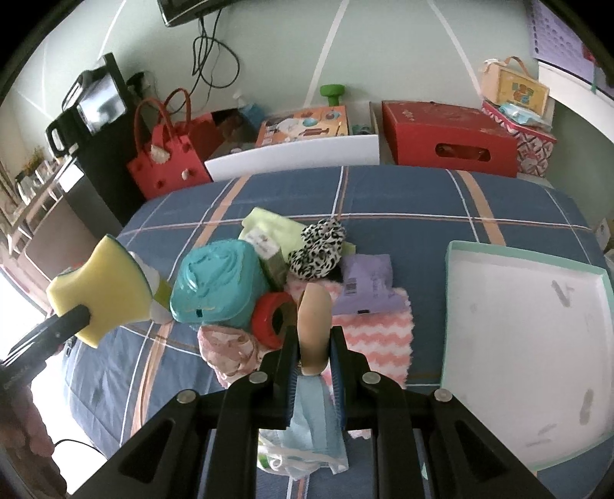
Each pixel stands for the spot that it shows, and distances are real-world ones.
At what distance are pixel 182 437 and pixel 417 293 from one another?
235mm

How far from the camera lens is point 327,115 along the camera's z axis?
0.50 m

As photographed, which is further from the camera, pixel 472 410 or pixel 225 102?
pixel 225 102

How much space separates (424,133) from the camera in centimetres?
40.4

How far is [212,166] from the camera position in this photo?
49.9 centimetres

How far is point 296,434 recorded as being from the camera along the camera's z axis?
149 mm

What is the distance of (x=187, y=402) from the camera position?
6.2 cm

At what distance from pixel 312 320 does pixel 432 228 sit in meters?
0.24

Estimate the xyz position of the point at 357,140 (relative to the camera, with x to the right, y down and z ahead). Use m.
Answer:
(0.091, -0.256, 0.406)

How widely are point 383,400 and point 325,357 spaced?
1.87 inches

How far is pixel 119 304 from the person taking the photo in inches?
5.90

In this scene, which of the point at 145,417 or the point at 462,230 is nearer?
the point at 145,417

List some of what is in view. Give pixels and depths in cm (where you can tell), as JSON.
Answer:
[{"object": "lilac cloth", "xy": [367, 286], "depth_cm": 19.6}, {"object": "pale yellow-green cloth", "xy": [269, 227]}, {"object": "pink-and-white zigzag cloth", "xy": [378, 338], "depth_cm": 18.3}, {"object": "light blue cloth", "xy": [315, 422], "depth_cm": 15.7}, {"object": "bed", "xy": [422, 200], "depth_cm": 31.2}, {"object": "teal container", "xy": [217, 286], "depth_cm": 18.1}]

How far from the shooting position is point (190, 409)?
0.193 feet

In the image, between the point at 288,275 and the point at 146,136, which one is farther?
the point at 146,136

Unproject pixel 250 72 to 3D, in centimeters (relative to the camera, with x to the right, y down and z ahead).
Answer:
(-19.0, -61.9, 52.3)

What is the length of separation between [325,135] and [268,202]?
0.778 feet

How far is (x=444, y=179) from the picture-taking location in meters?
0.34
